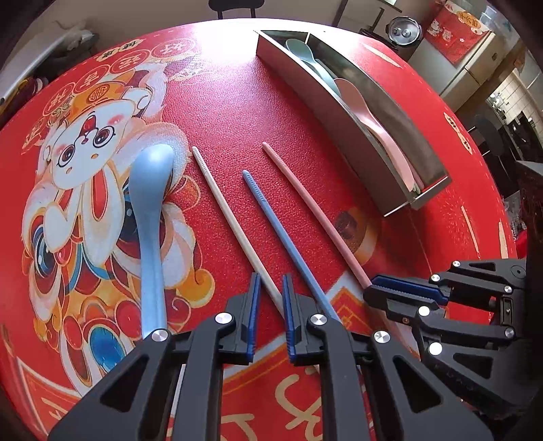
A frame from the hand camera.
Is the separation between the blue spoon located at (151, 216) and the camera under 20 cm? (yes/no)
yes
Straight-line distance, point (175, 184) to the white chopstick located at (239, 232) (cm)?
6.1 cm
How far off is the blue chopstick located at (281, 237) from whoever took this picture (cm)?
14.0 cm
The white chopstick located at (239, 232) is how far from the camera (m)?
0.138 m
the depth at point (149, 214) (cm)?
12.1 cm
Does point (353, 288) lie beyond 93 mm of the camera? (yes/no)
yes
